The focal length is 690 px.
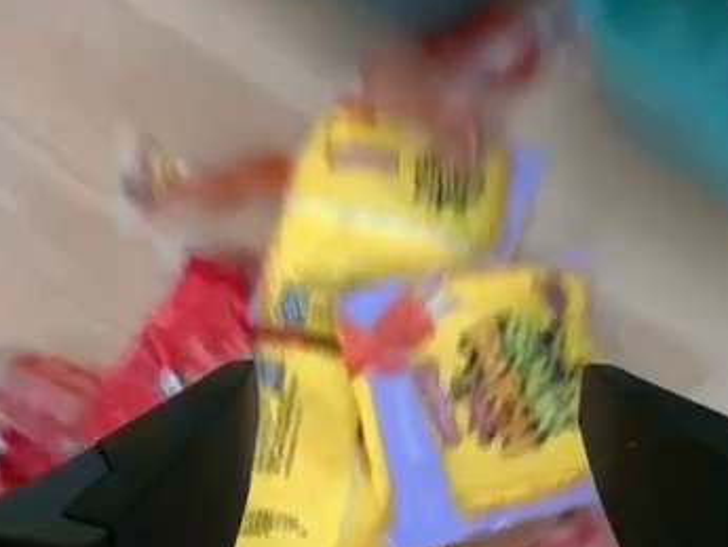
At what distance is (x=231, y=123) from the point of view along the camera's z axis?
25.1 cm

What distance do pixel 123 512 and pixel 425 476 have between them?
155 mm

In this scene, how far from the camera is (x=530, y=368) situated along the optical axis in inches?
8.23

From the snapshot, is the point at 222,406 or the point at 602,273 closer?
the point at 222,406

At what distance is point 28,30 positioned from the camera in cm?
27.3

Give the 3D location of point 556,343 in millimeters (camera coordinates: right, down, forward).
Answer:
(59, 21, 211)

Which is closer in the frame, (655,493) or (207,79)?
(655,493)

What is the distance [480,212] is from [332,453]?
0.089 meters

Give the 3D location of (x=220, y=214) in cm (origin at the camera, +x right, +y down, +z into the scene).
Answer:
(-5.2, -2.1, 24.8)

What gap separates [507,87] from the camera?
9.14 inches

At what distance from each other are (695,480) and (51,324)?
0.240 metres

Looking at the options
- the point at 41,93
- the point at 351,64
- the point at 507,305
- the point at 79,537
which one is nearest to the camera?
the point at 79,537

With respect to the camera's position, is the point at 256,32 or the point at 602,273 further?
the point at 256,32

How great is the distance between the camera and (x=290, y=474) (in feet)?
0.672

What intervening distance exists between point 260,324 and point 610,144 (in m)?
0.129

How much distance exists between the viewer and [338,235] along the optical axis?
221 millimetres

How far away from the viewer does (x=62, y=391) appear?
244mm

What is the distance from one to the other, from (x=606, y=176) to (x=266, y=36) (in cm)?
13.1

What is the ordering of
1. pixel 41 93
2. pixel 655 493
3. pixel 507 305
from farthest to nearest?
1. pixel 41 93
2. pixel 507 305
3. pixel 655 493

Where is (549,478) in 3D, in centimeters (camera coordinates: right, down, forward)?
(5.6, 6.2, 20.7)

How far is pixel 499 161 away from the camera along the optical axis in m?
0.227

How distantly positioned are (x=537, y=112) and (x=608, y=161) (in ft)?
0.094

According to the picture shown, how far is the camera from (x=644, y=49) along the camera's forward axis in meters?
0.219
